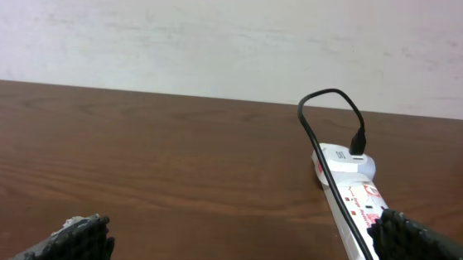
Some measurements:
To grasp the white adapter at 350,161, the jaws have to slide right.
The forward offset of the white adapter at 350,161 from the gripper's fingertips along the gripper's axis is 25.0 centimetres.
